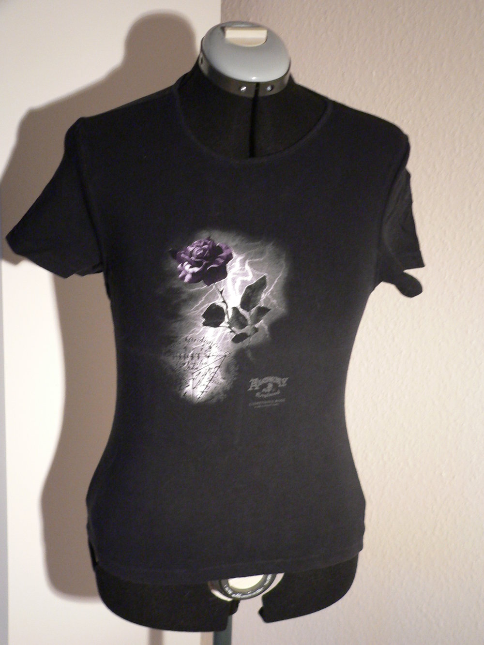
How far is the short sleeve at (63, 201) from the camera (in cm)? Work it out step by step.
Edge pixels: (77, 121), (87, 275)
True size ≈ 17.8 cm
Size in pixels = √((87 - 77)² + (275 - 121)²) = 154 px
Focal length ≈ 1140 px
Depth = focal length × true size / size in pixels = 1140 × 17.8 / 154 = 131.8 cm
